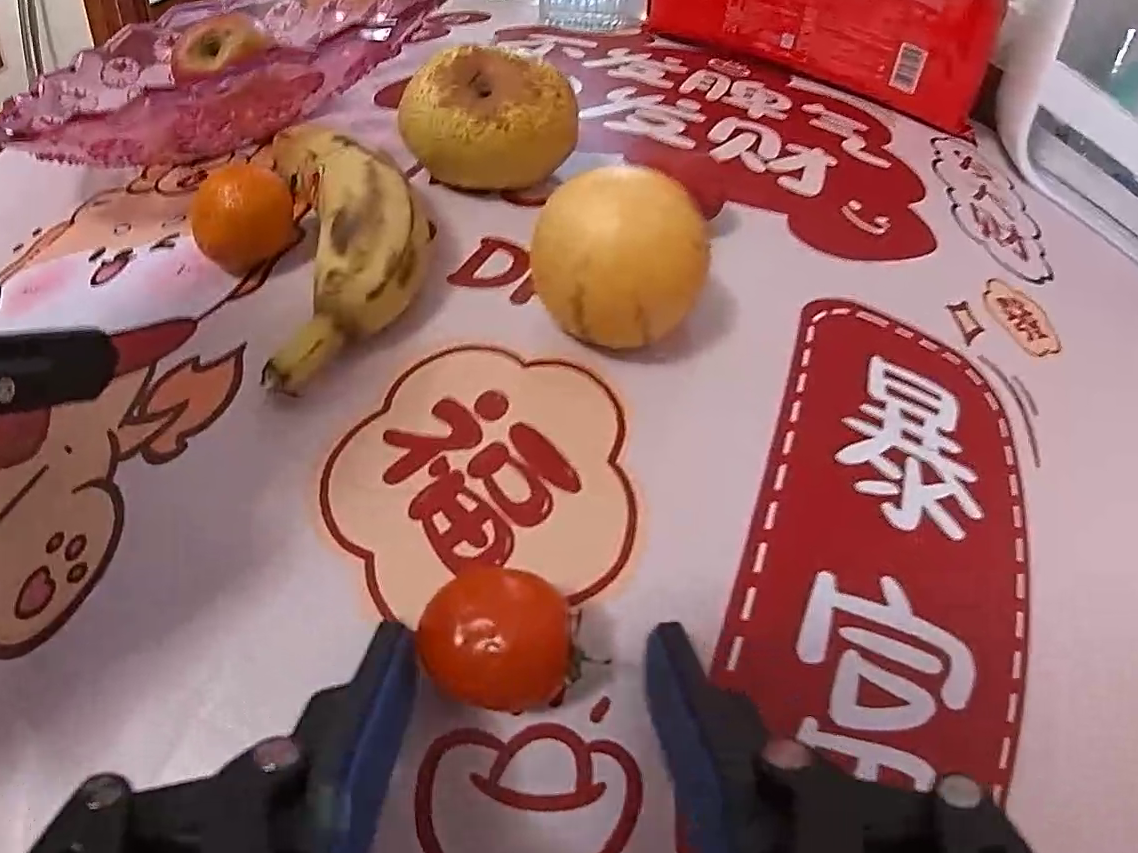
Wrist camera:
- If the banana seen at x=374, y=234 must leave the photo by the nearest side, which way does it travel, left or right?
- left
- Suppose the image is mirrored top-to-bottom; is the banana then positioned lower in it than the tomato seen at x=496, y=631?
- yes
- If you faced the camera, which of your ears, right or left, would be nearer to the banana?
- right
